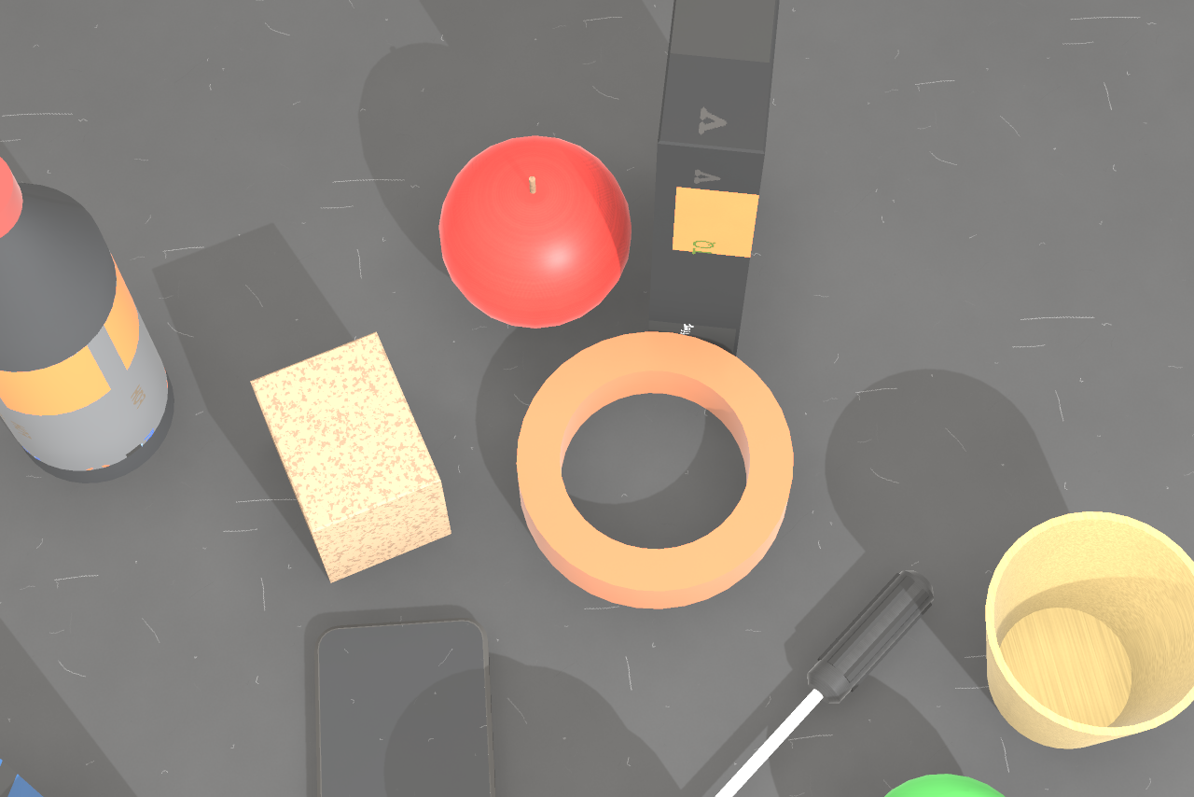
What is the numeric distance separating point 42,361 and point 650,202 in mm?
283

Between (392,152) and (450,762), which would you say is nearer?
(450,762)

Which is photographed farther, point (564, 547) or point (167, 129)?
point (167, 129)

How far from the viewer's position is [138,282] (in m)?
0.938

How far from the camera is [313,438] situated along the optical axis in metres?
0.842

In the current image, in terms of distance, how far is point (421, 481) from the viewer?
2.741 feet

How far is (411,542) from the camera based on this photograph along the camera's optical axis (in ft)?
2.902

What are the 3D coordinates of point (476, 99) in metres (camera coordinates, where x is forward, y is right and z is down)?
(0.971, -0.053, -0.131)

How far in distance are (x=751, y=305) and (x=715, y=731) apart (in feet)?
0.603

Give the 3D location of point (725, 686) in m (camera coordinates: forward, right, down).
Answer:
(0.872, 0.051, 0.113)

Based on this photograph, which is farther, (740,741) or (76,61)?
(76,61)

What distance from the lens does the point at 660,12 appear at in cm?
98.7

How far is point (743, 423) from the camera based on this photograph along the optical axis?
0.888 meters

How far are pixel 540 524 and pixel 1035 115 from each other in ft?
0.958

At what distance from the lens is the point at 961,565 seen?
35.04 inches

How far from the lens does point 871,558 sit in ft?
2.924

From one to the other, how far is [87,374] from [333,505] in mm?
103
